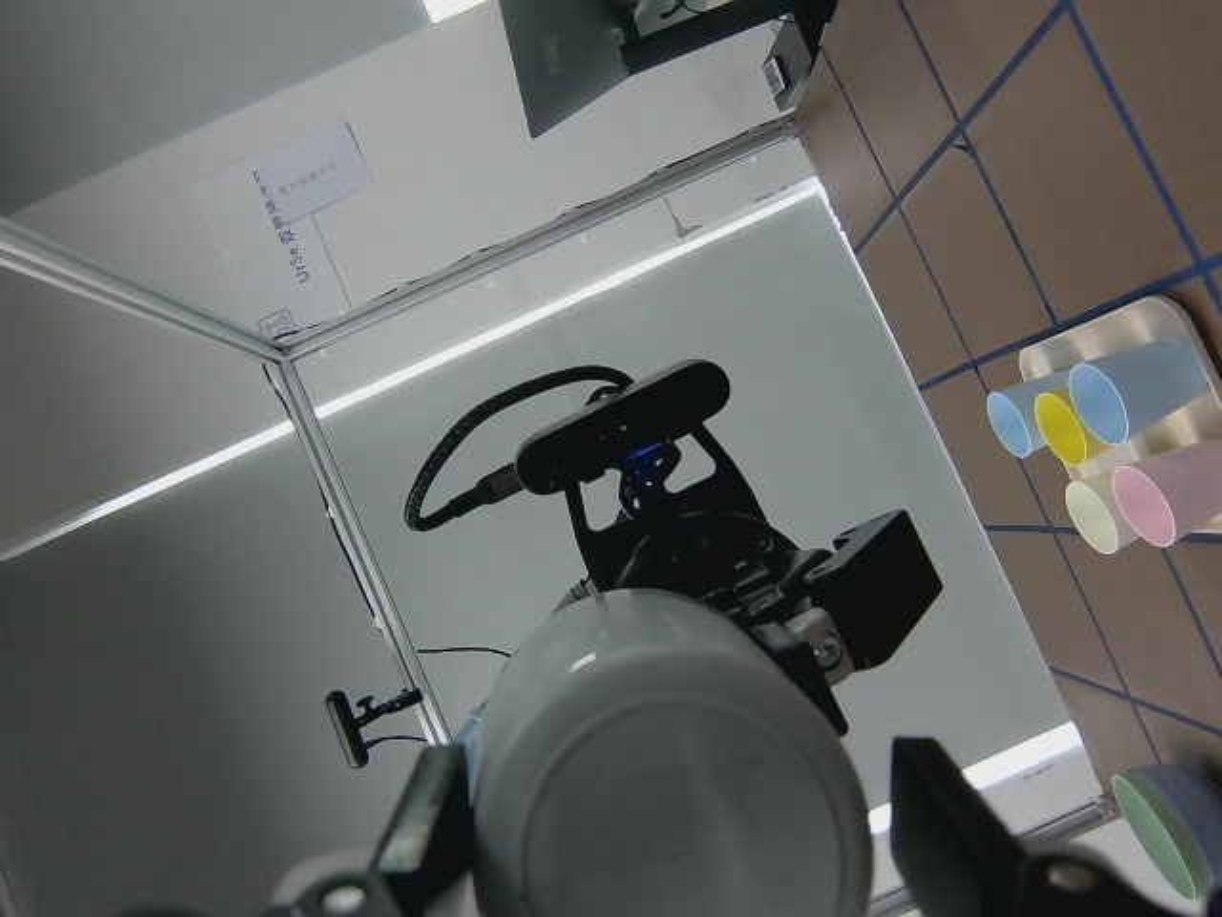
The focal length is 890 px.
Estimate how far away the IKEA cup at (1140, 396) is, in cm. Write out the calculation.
Actual size ≈ 6.3 cm
Edge pixels: (1126, 352), (1150, 424)
Size in the image = sqrt((1150 - 1126)^2 + (424 - 352)^2) = 76 px
Depth = focal length * actual size / size in the image = 890 * 6.3 / 76 = 73.8 cm
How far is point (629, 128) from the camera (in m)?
2.723
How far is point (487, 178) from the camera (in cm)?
273.3
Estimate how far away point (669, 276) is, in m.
2.563
